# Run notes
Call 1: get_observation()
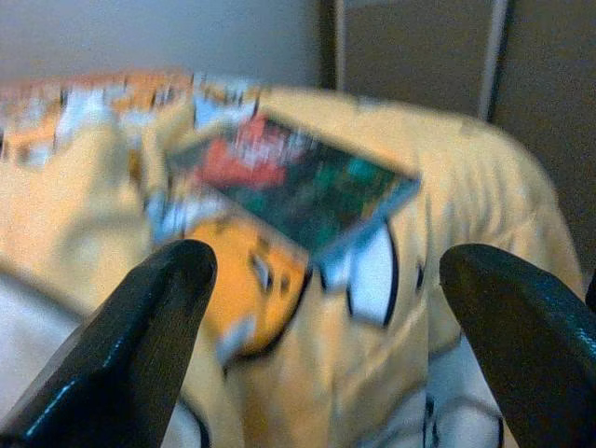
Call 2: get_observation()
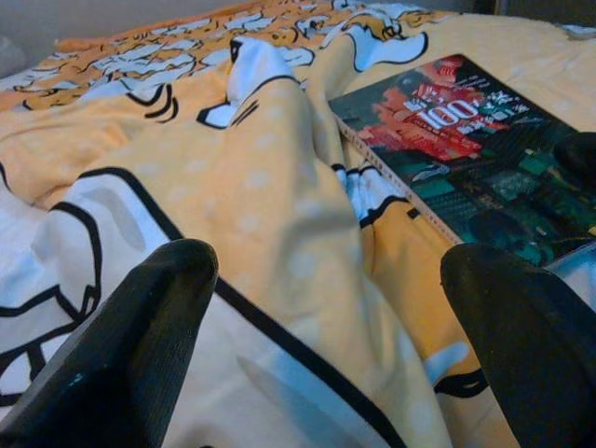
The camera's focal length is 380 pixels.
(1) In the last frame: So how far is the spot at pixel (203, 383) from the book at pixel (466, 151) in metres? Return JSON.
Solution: {"answer_m": 0.227}
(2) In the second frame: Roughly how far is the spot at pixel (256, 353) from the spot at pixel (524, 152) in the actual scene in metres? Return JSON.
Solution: {"answer_m": 0.230}
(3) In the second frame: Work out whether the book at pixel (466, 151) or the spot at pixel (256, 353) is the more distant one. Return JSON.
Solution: {"answer": "book at pixel (466, 151)"}
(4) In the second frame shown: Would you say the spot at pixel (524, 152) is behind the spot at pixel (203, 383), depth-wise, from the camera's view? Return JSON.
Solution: {"answer": true}
